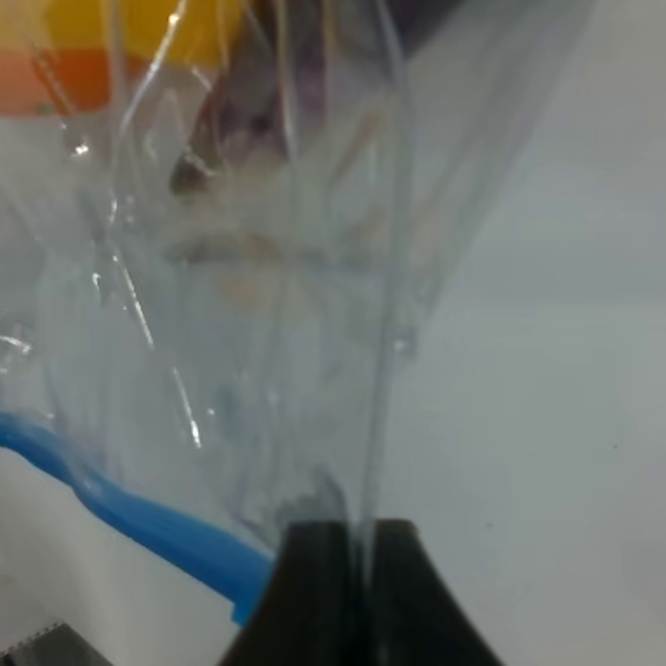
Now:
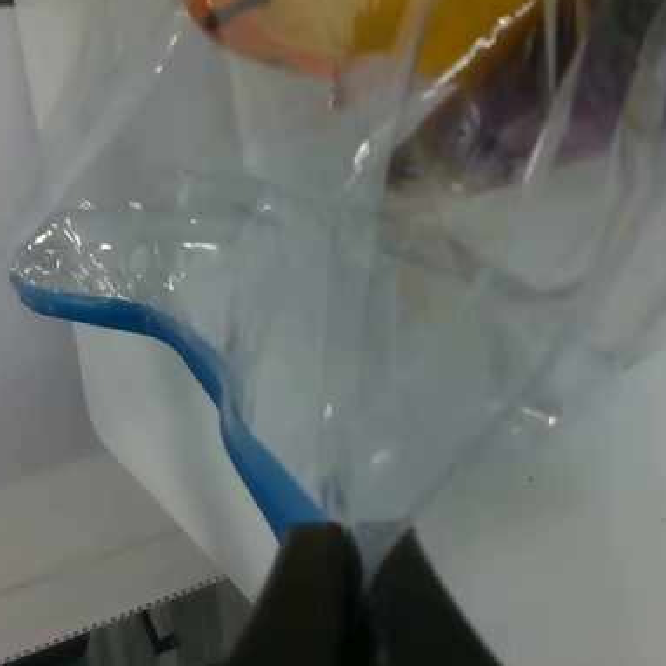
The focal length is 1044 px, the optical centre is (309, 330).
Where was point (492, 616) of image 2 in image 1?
hidden
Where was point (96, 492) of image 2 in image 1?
out of view
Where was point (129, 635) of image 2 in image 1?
out of view
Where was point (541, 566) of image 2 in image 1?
hidden
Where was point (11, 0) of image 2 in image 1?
out of view
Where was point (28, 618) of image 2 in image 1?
out of view
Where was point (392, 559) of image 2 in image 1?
on the gripper
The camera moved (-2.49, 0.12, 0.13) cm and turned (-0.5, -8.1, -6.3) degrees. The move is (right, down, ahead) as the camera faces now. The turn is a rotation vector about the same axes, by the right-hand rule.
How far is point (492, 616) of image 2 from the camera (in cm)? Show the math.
In image 1: hidden, so can't triangulate
Estimated depth ~ 35.5 cm
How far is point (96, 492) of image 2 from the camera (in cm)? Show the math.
In image 1: out of view, so can't triangulate
Estimated depth ~ 125.0 cm
